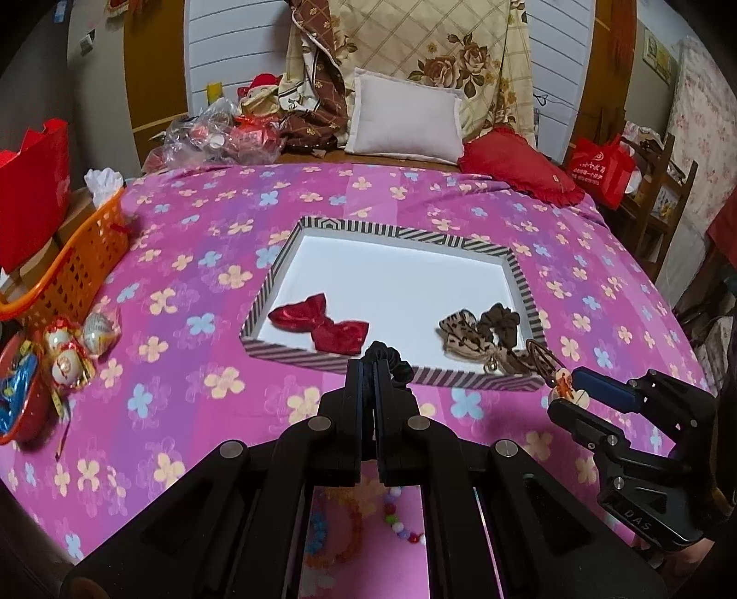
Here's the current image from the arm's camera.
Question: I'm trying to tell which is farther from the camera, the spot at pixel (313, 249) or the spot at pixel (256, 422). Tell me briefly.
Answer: The spot at pixel (313, 249) sits farther back.

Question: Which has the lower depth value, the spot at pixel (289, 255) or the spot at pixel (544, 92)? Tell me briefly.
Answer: Looks like the spot at pixel (289, 255).

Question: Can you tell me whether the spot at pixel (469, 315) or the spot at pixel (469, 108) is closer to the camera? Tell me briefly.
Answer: the spot at pixel (469, 315)

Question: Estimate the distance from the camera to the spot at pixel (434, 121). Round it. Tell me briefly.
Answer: Somewhere near 81 cm.

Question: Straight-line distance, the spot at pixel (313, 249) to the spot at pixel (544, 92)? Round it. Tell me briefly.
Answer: It's about 127 cm.

